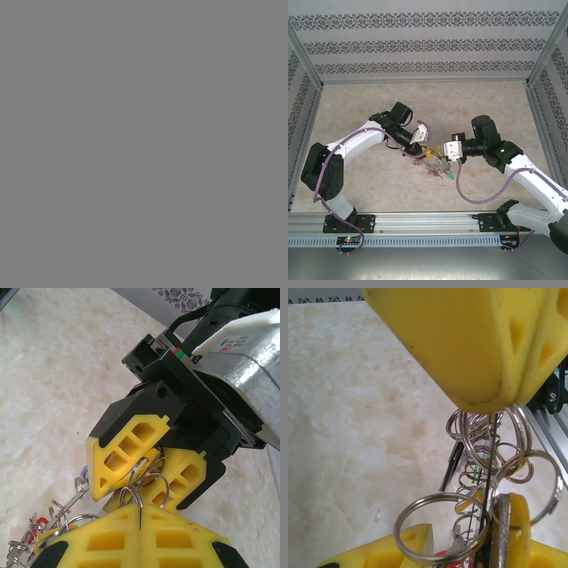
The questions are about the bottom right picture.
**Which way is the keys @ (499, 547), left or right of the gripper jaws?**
Right

